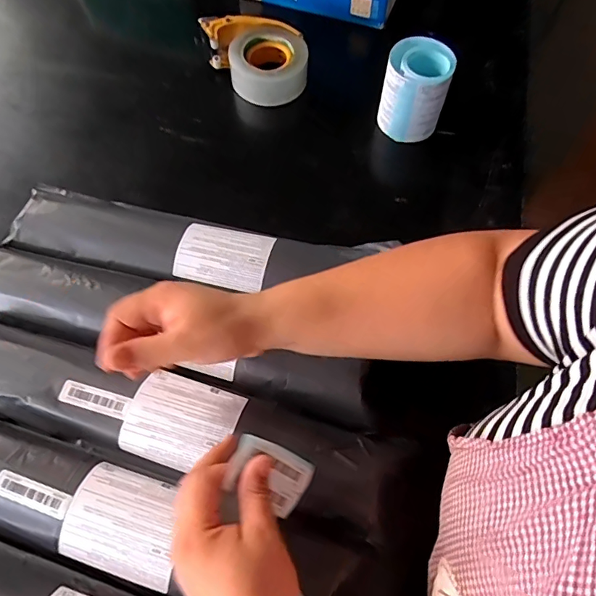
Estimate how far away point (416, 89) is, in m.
0.596
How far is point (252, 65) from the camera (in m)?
0.658
